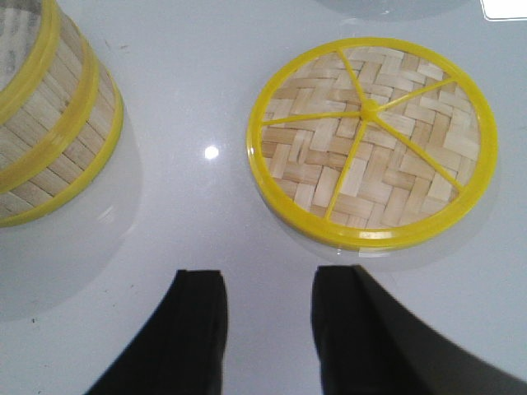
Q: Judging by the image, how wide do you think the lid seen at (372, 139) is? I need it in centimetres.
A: about 21.4 cm
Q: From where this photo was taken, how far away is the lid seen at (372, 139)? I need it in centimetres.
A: about 34.0 cm
